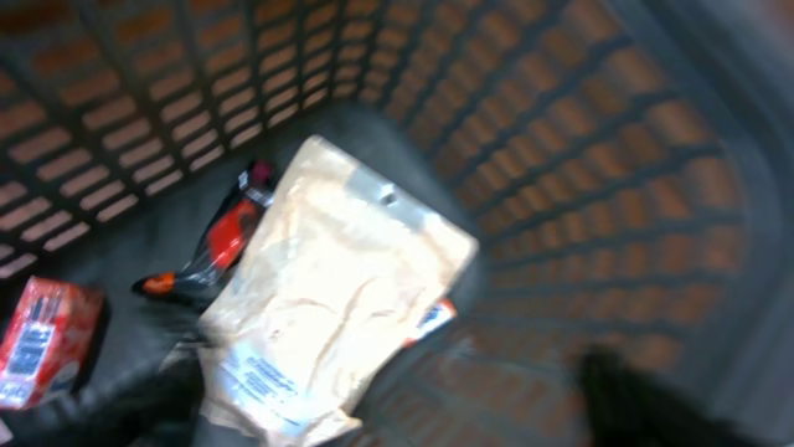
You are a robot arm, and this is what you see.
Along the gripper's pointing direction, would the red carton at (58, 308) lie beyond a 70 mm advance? yes
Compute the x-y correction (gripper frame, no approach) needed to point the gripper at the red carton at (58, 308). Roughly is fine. left by 207 mm; down by 81 mm
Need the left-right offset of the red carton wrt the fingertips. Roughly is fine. left by 207 mm
